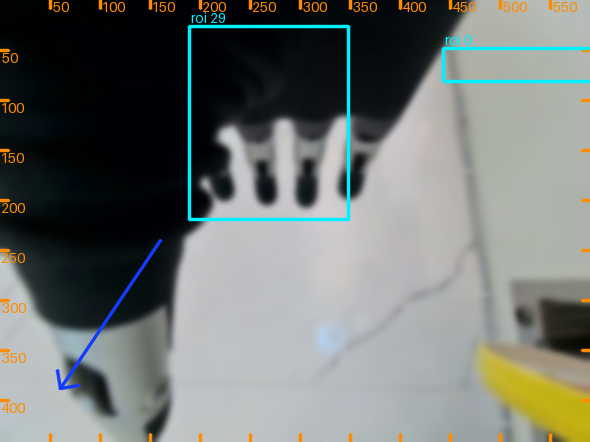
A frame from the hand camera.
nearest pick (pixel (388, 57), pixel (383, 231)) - pixel (388, 57)
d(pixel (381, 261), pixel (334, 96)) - 49.4cm
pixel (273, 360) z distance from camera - 51.4cm
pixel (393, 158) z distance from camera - 57.3cm
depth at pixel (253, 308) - 53.2cm
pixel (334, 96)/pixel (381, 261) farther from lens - pixel (381, 261)
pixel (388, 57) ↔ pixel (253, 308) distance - 50.0cm
